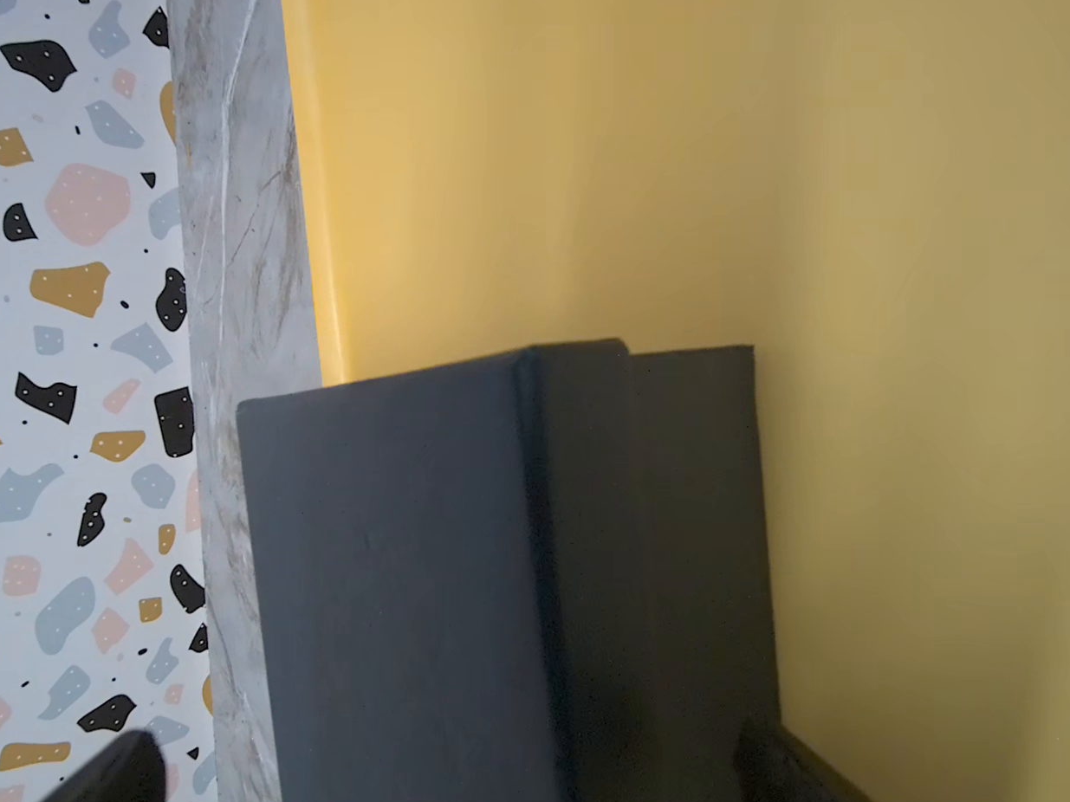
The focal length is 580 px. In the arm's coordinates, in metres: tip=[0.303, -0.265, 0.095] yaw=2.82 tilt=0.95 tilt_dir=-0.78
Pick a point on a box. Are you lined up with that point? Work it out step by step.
Box: at (396, 604)
Spot straight below the gripper: (475, 744)
Offset right in the image ~ -0.023 m
Offset up in the image ~ 0.015 m
Image right, in the arm's axes = (cos(yaw), sin(yaw)) = (cos(2.82), sin(2.82)) = (-0.949, 0.316)
Image up, in the arm's axes = (-sin(yaw), cos(yaw)) = (-0.316, -0.949)
Move = offset right * image right + offset up * image up = -0.023 * (-0.949, 0.316) + 0.015 * (-0.316, -0.949) = (0.017, -0.022) m
Goal = tip + move = (0.303, -0.265) + (0.017, -0.022) = (0.320, -0.287) m
Length of the move = sqrt(0.017**2 + (-0.022)**2) = 0.028 m
Lined up (within 0.02 m)? 0.028 >= 0.02, so no
